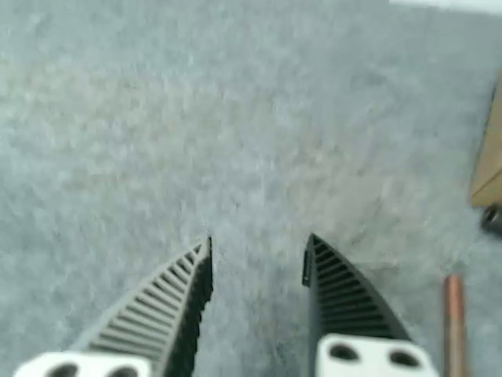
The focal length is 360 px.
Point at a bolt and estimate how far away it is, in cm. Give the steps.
Position in the image: (452, 315)
Opposite edges: (444, 325), (465, 325)
Size in pixels = 465 − 444 = 21 px
True size ≈ 1.1 cm
Depth = focal length × true size / size in pixels = 360 × 1.1 / 21 = 18.9 cm
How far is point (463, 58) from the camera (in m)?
0.303
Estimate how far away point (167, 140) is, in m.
0.230
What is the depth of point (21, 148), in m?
0.231
